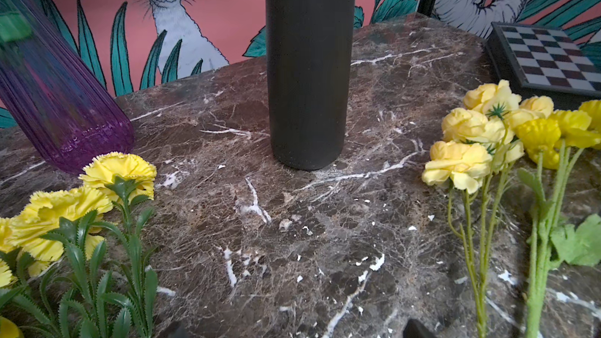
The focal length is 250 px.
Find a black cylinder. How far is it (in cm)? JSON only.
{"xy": [310, 3], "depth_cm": 19.7}
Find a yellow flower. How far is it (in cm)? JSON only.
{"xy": [460, 162], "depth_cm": 25.9}
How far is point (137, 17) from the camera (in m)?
0.42
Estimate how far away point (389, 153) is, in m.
0.34
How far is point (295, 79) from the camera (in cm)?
24.0
